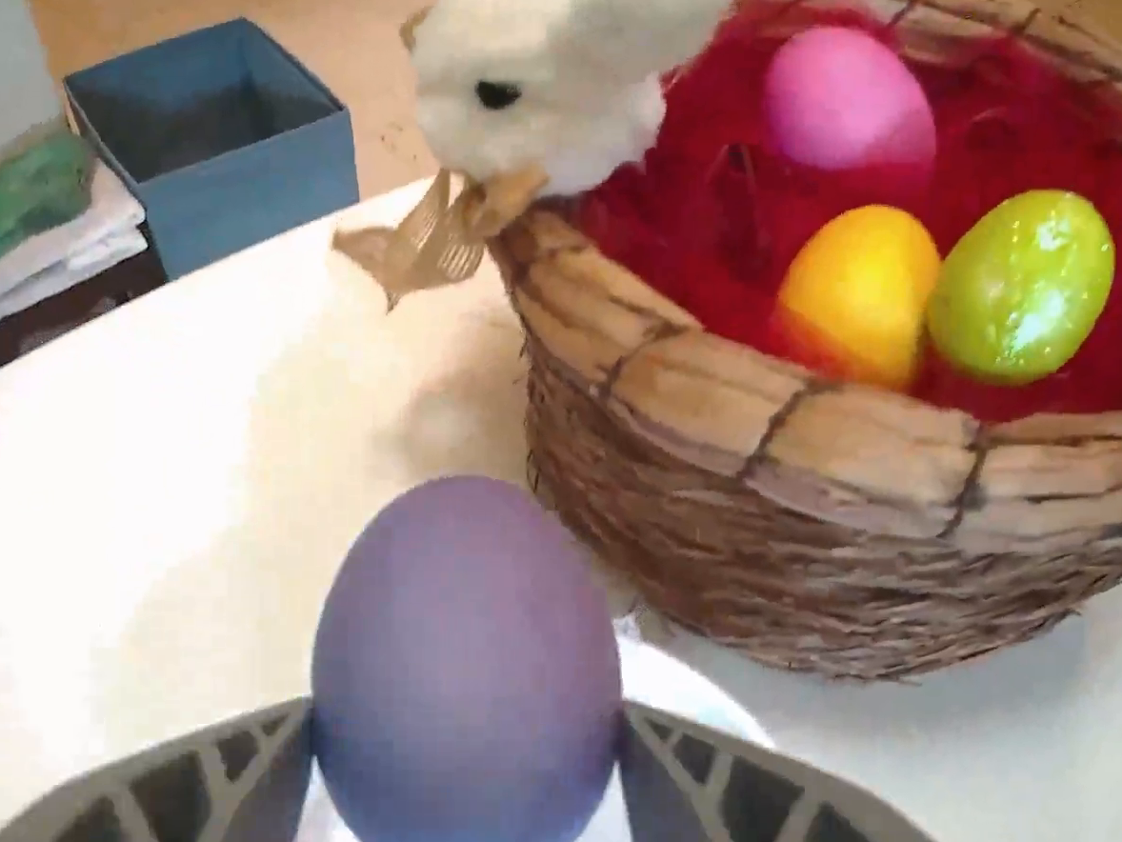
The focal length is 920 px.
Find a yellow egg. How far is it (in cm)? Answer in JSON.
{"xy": [863, 277], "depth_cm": 21.1}
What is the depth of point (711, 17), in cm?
16.4
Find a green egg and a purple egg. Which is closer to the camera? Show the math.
Green egg: pixel (1024, 284), depth ≈ 18.5 cm
Purple egg: pixel (465, 677), depth ≈ 11.5 cm
Depths: 11.5 < 18.5
Answer: purple egg
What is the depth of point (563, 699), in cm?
11.8
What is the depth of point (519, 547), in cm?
12.4
